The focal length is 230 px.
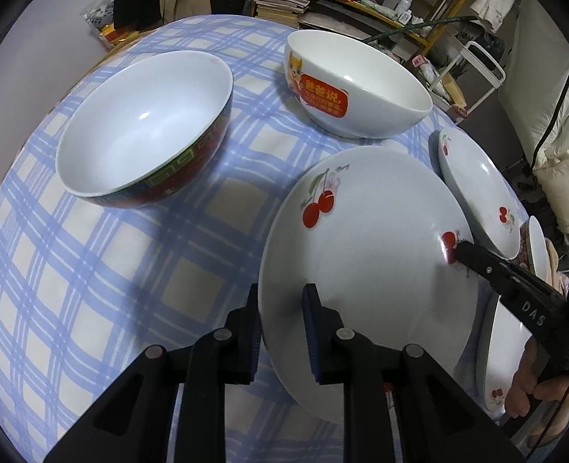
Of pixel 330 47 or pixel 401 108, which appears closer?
pixel 401 108

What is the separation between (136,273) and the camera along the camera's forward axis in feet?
0.37

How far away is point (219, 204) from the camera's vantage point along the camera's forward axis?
13.4 cm

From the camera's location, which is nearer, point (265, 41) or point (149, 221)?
point (149, 221)

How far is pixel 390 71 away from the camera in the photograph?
17.5 centimetres

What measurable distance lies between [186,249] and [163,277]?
2.1 centimetres

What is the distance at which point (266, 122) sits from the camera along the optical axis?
0.536ft

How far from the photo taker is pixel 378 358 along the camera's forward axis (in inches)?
2.45

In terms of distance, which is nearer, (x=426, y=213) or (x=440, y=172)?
(x=426, y=213)

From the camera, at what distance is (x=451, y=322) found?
0.14 meters

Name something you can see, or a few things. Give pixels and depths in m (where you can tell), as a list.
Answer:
- white cherry plate (364, 251): 0.149 m
- table (84, 251)
- orange label (324, 96): 0.133 m
- red-sided bowl (147, 129): 0.136 m

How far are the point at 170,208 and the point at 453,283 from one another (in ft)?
0.73

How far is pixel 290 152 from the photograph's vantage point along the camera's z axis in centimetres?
15.9

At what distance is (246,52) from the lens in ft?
0.65

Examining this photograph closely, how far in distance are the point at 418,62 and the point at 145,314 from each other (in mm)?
978

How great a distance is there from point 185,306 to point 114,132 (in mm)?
130

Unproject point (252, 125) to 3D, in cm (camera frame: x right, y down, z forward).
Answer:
(-2.4, -8.1, 15.9)

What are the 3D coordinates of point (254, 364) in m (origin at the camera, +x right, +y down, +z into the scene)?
(-0.011, 0.048, 0.072)
